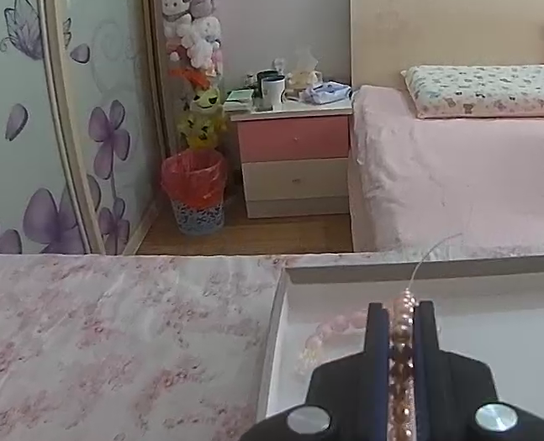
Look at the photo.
Work out how far the surface at (240,20) is from the camera's viewpoint. 2.11 metres
Which is farther out, the surface at (356,229) or the surface at (281,159)? The surface at (281,159)
Let me know the depth of the surface at (128,199). 1.96 metres
Distance between the surface at (281,159) and the surface at (356,229) please 0.52 metres
how far is the surface at (346,225) from the surface at (127,2) in real life 1.25 metres
How far is the surface at (439,54) from me, looking through this camera? 2.00 metres
